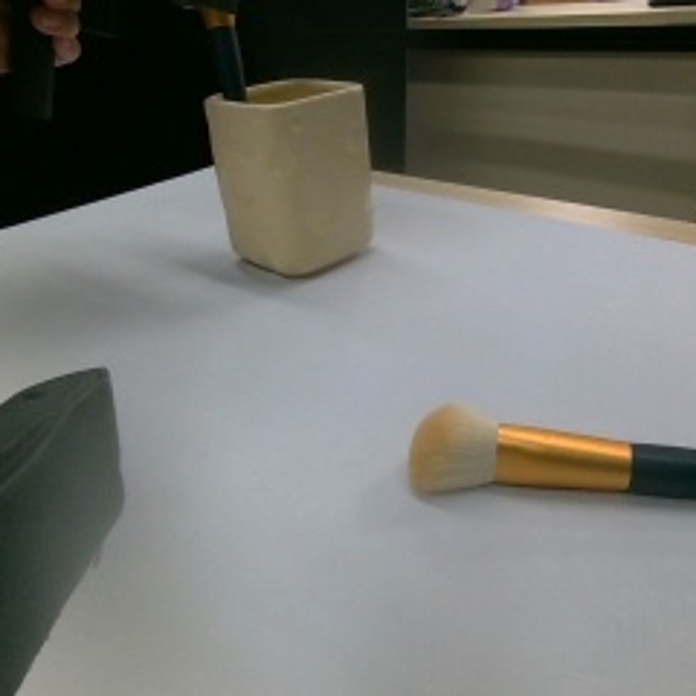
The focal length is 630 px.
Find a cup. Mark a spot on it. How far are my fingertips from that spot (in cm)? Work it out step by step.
Where the fingertips would meet: pixel (416, 384), depth ≈ 11.2 cm
Cup: pixel (288, 175), depth ≈ 36.8 cm
Forward = object depth − fingertip depth = 36.8 − 11.2 = 25.6 cm
Right of the fingertips ≈ -5.4 cm
Down from the fingertips ≈ -10.7 cm
Distance = √(forward² + right² + down²) = √(25.6² + (-5.4)² + (-10.7)²) = 28.3 cm
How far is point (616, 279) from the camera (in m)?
0.369
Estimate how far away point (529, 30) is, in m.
1.154
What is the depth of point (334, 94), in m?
0.367
